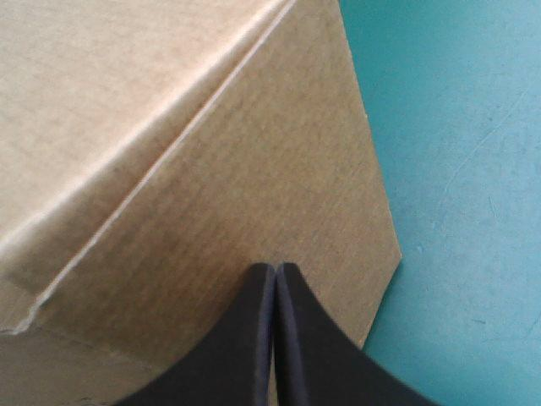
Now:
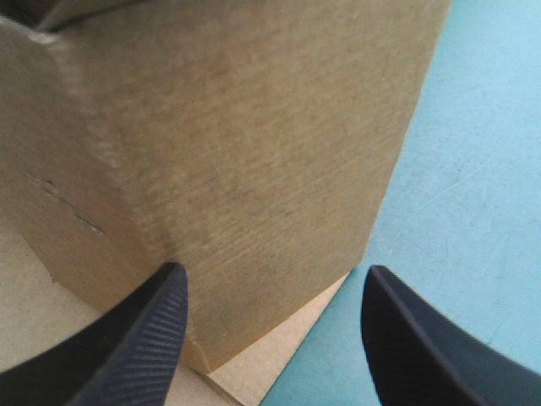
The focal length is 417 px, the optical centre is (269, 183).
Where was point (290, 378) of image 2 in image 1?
hidden
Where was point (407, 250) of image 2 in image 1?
[450, 219]
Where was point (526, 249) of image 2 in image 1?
out of view
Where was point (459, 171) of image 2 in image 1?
[490, 120]
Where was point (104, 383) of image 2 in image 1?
on the gripper
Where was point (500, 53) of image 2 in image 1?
out of view
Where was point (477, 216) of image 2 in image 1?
[518, 164]
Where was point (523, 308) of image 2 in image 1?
out of view
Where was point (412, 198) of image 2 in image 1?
[445, 163]
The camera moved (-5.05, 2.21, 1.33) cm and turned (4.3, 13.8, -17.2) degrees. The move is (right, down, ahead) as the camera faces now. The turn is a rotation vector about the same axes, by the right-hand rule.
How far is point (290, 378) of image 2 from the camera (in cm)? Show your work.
In image 1: hidden, so can't triangulate
Estimated depth ~ 21.7 cm
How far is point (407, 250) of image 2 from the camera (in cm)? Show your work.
In image 1: (450, 219)
Lens distortion: small
Without the rotation = (450, 219) rotated by (-4.3, -13.8, 17.2) degrees = (321, 282)
Shift in x = 321 - 407 = -86 px
Pixels from centre = 321 - 269 = 52 px
Depth = (focal length * move right - pixels from centre * move ahead) / shift = (417 * (-5.05) - 52 * 1.33) / (-86) = (-2105.85 - 69.16) / (-86) = -2175.01 / (-86) = 25.3 cm
